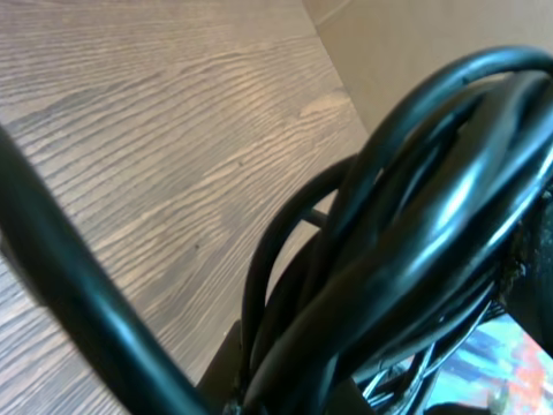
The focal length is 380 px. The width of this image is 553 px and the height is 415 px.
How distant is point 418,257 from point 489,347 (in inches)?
43.97

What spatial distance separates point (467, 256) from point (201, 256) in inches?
12.97

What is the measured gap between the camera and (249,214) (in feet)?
1.491

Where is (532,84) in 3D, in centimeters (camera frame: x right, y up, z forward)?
(5.5, 2.6, 7.8)

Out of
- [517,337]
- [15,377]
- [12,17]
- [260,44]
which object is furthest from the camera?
[517,337]

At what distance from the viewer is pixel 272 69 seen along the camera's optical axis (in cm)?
60.3

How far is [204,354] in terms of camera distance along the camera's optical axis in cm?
34.8

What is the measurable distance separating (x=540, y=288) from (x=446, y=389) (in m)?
1.106

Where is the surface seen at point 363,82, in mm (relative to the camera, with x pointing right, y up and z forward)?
(188, 270, 804)

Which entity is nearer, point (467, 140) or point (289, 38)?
point (467, 140)

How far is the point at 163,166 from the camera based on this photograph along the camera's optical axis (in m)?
0.376

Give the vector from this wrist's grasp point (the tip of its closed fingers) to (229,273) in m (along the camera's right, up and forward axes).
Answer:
(-0.051, -0.037, 0.308)

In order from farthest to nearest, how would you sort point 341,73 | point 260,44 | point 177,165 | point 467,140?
point 341,73
point 260,44
point 177,165
point 467,140

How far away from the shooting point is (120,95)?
363 millimetres

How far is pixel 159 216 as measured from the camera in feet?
1.169

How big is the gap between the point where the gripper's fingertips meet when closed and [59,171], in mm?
273

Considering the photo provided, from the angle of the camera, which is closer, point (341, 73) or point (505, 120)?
point (505, 120)

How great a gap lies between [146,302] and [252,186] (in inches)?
8.15

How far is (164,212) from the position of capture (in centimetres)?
36.1

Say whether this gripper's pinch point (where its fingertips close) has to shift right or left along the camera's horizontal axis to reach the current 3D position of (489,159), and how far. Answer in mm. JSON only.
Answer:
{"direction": "right", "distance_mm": 40}

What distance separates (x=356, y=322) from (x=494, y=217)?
0.034 metres

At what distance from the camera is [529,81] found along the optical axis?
0.079 meters

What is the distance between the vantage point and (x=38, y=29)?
0.319 m

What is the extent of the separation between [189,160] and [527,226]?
1.171 feet

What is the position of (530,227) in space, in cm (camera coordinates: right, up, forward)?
(6.2, -0.5, 8.9)

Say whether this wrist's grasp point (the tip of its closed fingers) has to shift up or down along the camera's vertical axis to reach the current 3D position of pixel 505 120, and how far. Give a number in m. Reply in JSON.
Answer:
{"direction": "up", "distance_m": 0.051}
